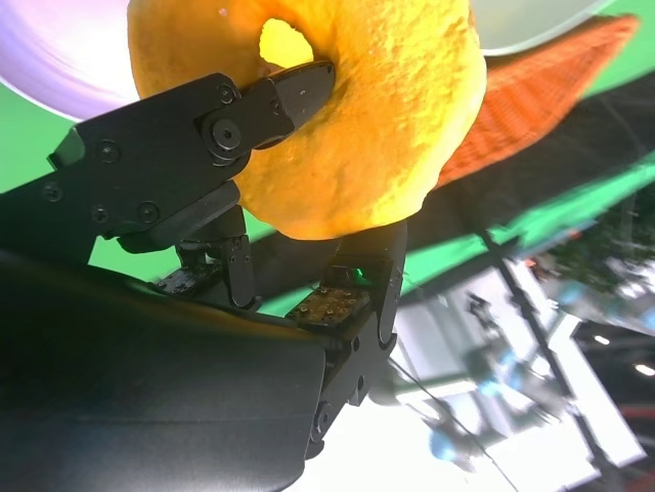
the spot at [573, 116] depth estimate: 38 in
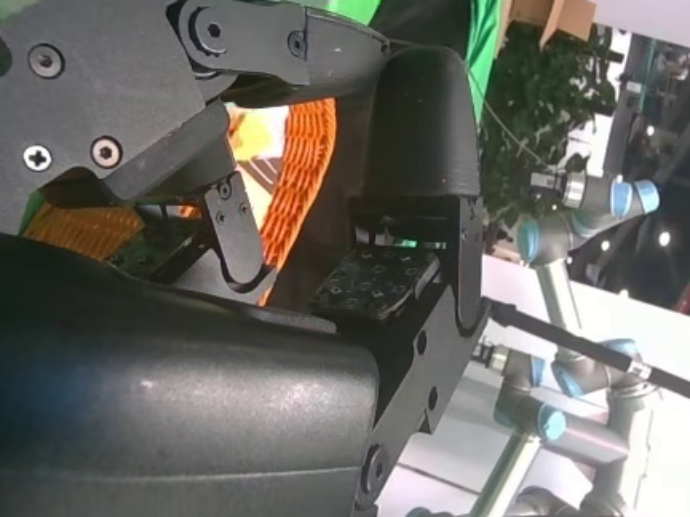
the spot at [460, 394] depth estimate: 64 in
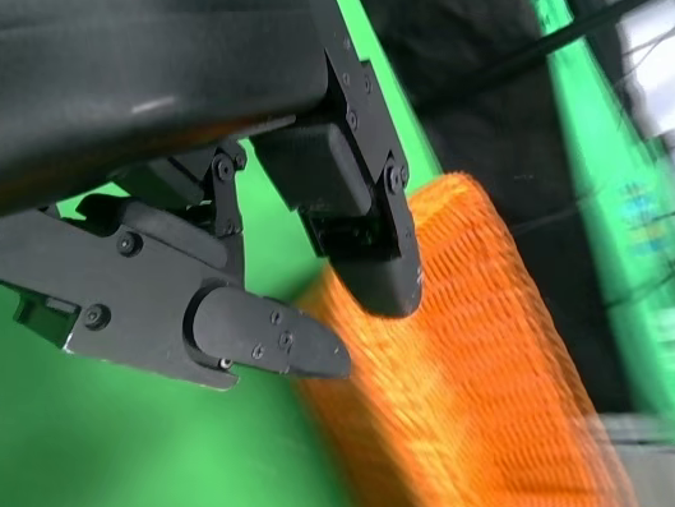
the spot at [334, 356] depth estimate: 5 in
